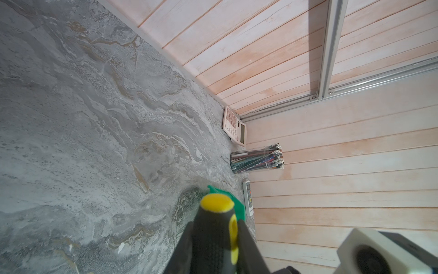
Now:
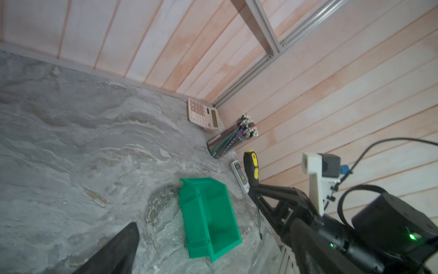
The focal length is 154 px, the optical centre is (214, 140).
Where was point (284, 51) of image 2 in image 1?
[328, 98]
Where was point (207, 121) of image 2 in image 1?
[236, 134]
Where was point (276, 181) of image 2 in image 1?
[277, 214]
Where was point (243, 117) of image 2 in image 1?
[276, 146]
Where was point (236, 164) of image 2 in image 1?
[247, 184]
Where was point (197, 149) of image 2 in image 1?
[222, 159]
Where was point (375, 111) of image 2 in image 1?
[395, 189]
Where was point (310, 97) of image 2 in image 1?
[338, 150]
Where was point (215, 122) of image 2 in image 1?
[242, 137]
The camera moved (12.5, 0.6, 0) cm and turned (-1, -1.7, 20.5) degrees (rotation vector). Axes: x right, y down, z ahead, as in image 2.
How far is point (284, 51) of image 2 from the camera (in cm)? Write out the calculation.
Match in image 1: (328, 98)
Lens distortion: small, but non-square pixels can throw off triangulation
Depth ≈ 66.4 cm
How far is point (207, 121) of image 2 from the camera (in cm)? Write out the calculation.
Match in image 1: (236, 134)
Lens distortion: small
Corrected for the turn = (236, 134) rotated by (1, 1.7, -20.5) degrees = (237, 123)
Disparity in x = 237 - 207 = 30 px
Pixels from centre = 237 - 214 = 23 px
Depth = (focal length * move right - pixels from centre * move ahead) / disparity = (154 * 12.5 - 23 * 0) / 30 = (1925 - 0) / 30 = 1925 / 30 = 64.2 cm
